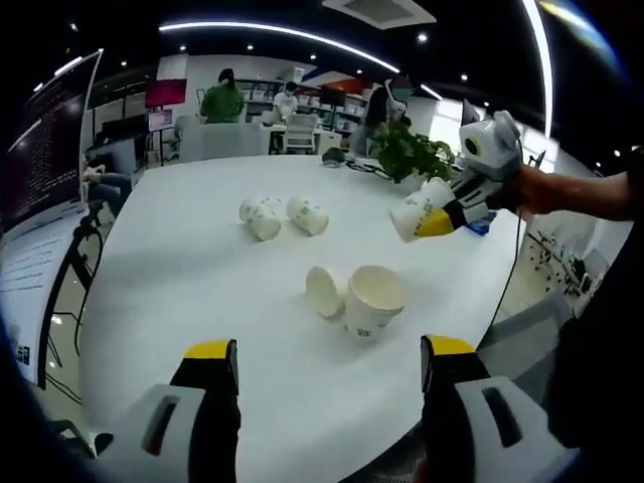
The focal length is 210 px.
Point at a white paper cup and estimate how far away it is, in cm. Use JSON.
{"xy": [305, 213], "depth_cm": 46.2}
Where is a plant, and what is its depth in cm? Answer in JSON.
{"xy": [406, 153], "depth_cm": 72.6}
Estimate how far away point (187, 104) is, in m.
3.162
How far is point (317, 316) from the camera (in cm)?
30.3
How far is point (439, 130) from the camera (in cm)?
478.9
